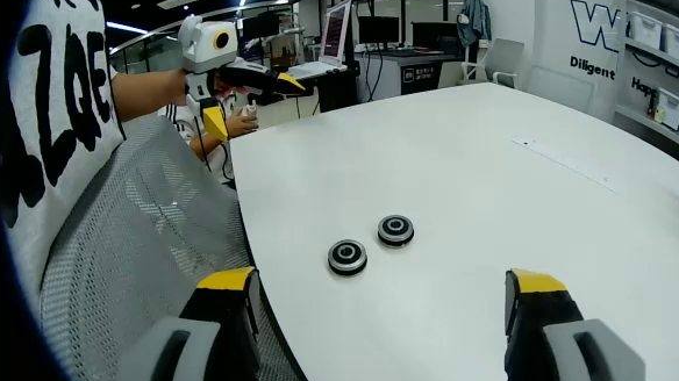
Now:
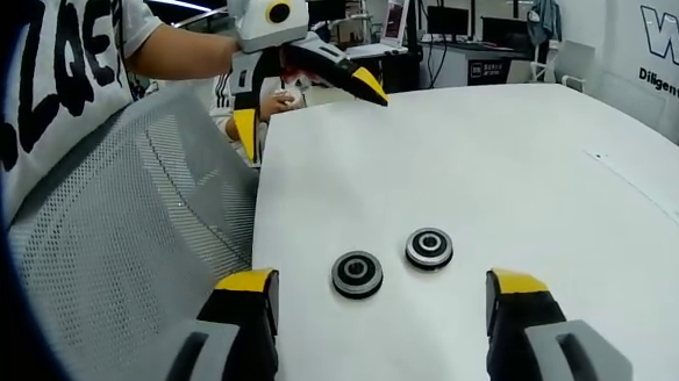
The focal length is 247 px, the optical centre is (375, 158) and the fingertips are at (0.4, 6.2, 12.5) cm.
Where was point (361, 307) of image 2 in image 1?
[354, 280]
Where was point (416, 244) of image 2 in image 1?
[385, 227]
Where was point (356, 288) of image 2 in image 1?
[349, 266]
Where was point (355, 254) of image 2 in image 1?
[344, 242]
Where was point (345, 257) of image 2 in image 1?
[337, 245]
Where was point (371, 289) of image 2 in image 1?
[360, 266]
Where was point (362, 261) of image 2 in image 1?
[350, 246]
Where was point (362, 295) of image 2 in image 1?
[354, 271]
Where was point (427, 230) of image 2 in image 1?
[392, 217]
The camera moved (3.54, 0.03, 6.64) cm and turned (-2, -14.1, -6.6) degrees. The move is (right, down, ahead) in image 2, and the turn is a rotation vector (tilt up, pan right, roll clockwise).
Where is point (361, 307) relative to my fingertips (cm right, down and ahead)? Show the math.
Same point in image 1: (354, 280)
Lens distortion: large, but it mostly cancels out here
Corrected for the turn = (354, 280) rotated by (2, 14.1, 6.6) degrees = (402, 270)
Shift in x = 402 − 361 = 41 px
Pixels from centre = 402 − 375 = 27 px
Depth = (focal length × move right − pixels from centre × move ahead) / shift = (247 × 3.54 − 27 × 6.64) / 41 = (874.38 − 179.28) / 41 = 695.1 / 41 = 17.0 cm
Right of the camera ≈ -1.2 cm
Down from the camera ≈ 11.9 cm
Offset = (right, down, depth) − fingertips = (-1.2, 11.9, 17.0) − (0.4, 6.2, 12.5) = (-1.6, 5.7, 4.5) cm
Between the fingers? no
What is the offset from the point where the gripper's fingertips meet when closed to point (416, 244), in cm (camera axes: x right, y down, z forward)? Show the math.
Same point in image 1: (385, 227)
Lens distortion: too large to triangulate
Depth by eye ≈ 20.8 cm
Right of the camera ≈ 3.7 cm
Down from the camera ≈ 7.7 cm
Offset = (right, down, depth) − fingertips = (3.7, 7.7, 20.8) − (0.4, 6.2, 12.5) = (3.3, 1.5, 8.3) cm
Between the fingers? no
